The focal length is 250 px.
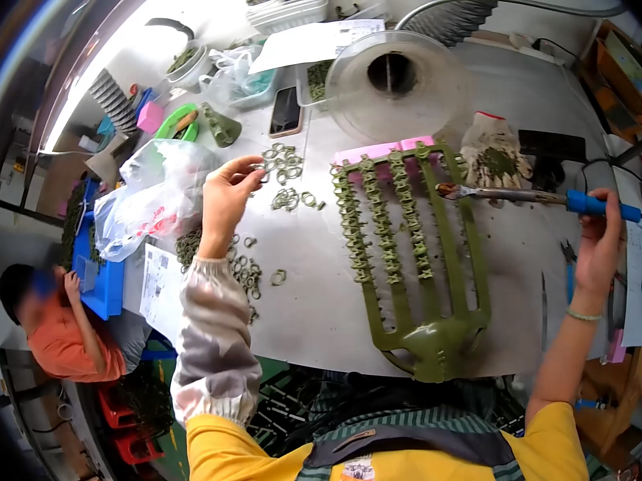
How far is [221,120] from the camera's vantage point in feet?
1.638

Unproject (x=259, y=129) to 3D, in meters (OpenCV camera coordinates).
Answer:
(-0.151, -0.267, 0.539)

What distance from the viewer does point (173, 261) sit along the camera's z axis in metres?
0.552

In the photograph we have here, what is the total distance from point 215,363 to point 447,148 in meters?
0.449

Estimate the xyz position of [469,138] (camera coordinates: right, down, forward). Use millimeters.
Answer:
(270, -195, 370)

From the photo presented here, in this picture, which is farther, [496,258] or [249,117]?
[249,117]

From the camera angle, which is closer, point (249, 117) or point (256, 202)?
point (256, 202)

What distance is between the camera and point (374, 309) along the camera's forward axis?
0.325m

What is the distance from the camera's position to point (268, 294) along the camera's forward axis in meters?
0.447

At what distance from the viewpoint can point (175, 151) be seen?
408mm

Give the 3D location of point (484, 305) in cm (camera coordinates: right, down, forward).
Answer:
(22.7, 8.9, 28.2)

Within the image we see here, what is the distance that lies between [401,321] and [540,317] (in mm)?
269

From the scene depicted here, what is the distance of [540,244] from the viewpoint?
306 millimetres

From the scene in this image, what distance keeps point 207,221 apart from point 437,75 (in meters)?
0.418

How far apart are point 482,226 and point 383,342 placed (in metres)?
0.247

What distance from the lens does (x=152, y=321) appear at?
1.738 ft

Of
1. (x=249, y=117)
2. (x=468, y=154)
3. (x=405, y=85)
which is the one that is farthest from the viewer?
(x=249, y=117)

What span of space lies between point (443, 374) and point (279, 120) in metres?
0.704

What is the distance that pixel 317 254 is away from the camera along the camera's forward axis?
0.431 m

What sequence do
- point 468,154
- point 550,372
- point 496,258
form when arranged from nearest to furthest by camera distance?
1. point 550,372
2. point 496,258
3. point 468,154

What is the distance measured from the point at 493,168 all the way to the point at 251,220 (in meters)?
0.475

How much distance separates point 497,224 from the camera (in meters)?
0.340

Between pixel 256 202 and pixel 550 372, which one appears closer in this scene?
pixel 550 372
